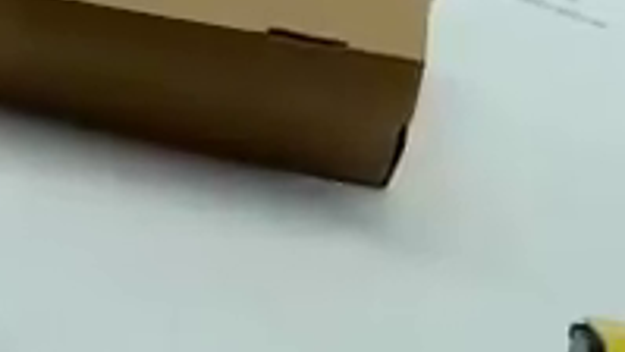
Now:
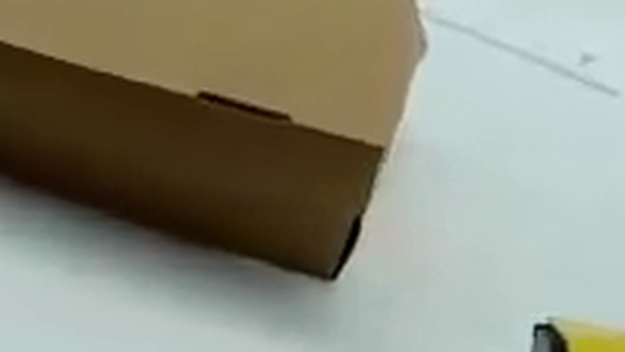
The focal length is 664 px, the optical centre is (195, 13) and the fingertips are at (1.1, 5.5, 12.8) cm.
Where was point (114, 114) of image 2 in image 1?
[187, 57]
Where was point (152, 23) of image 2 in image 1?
out of view
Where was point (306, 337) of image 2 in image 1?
[358, 240]
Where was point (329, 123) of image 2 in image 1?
[380, 46]
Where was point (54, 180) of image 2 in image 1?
[120, 124]
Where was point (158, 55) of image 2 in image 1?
[218, 3]
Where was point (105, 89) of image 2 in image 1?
[173, 37]
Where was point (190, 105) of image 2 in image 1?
[256, 42]
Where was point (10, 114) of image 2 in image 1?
[87, 67]
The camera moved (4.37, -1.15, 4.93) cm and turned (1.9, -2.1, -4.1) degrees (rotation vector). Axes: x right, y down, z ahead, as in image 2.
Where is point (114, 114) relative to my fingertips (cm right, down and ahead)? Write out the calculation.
Same point in image 1: (187, 57)
Lens distortion: small
Without the rotation = (187, 57) rotated by (-1.9, 2.1, 4.1) degrees = (207, 79)
Shift in x = 207 - 114 = 93 px
Pixels from centre = 207 - 195 = 12 px
Depth = (focal length * move right - pixels from centre * move ahead) / shift = (664 * 4.37 - 12 * 4.93) / 93 = (2901.68 - 59.16) / 93 = 2842.52 / 93 = 30.6 cm
Right of the camera = (x - centre x) * depth / focal length = (114 - 195) * 30.6 / 664 = -3.7 cm
Down from the camera = (y - centre y) * depth / focal length = (114 - 13) * 30.6 / 664 = 4.7 cm
Offset = (right, down, depth) - fingertips = (-3.7, 4.7, 30.6) - (1.1, 5.5, 12.8) = (-4.8, -0.8, 17.8) cm
Between the fingers? no
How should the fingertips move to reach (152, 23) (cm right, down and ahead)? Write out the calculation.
Same point in image 1: out of view, so can't triangulate
Depth ~ 32.7 cm
Right of the camera = (x - centre x) * depth / focal length = (152 - 195) * 32.7 / 664 = -2.1 cm
Down from the camera = (y - centre y) * depth / focal length = (23 - 13) * 32.7 / 664 = 0.5 cm
Offset = (right, down, depth) - fingertips = (-2.1, 0.5, 32.7) - (1.1, 5.5, 12.8) = (-3.2, -5.0, 19.9) cm
Between the fingers? no
